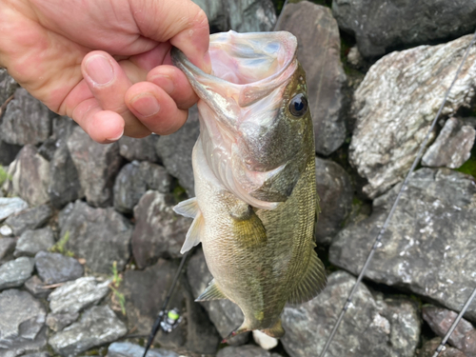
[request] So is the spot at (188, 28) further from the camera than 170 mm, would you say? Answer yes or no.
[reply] yes
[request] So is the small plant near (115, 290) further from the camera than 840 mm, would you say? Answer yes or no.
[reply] no
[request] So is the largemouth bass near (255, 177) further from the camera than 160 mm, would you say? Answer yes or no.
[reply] yes
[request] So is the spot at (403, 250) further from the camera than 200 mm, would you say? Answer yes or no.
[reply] yes
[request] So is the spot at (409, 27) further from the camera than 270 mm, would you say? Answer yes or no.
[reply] yes
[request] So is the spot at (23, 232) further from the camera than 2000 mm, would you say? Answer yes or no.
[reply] no
